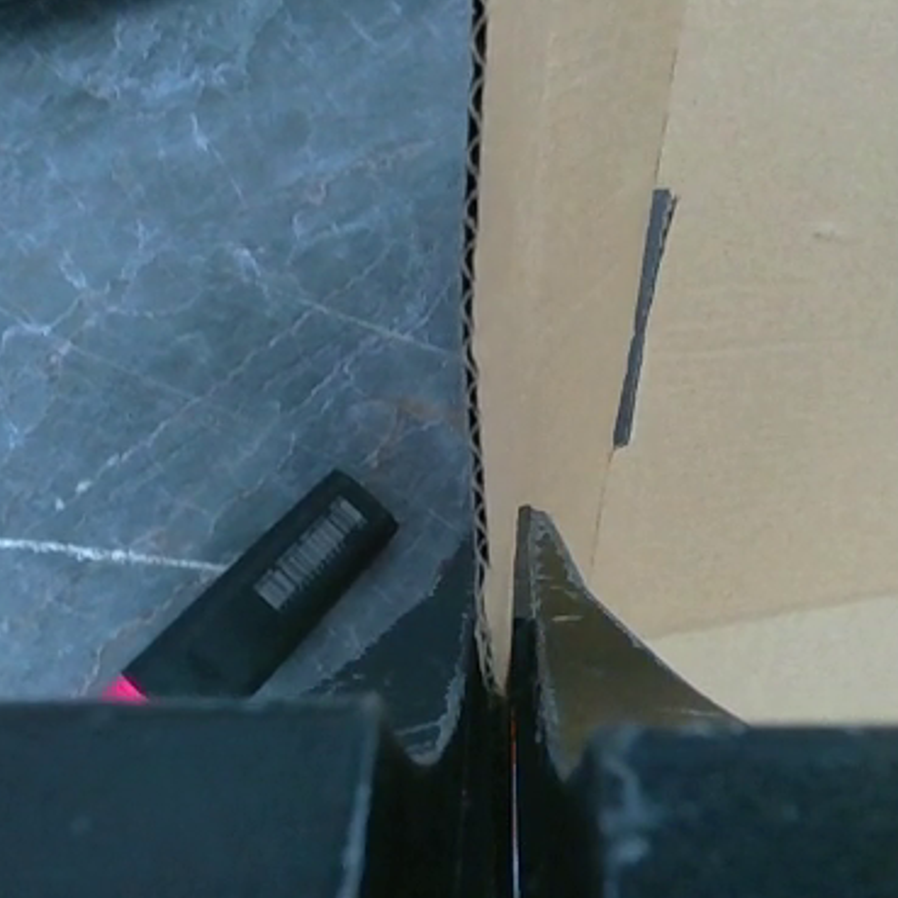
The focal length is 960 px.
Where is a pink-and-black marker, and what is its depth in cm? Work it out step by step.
Pixel: (271, 597)
Endpoints: (220, 579), (290, 649)
Span in pixels = sqrt((290 - 220)^2 + (649 - 579)^2) = 99 px
True span ≈ 2.5 cm
Depth = focal length * true span / span in pixels = 960 * 2.5 / 99 = 24.2 cm
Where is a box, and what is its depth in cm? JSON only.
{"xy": [877, 298], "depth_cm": 22.5}
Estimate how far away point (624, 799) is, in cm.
3.3
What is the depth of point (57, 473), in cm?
24.6
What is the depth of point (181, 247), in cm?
26.9
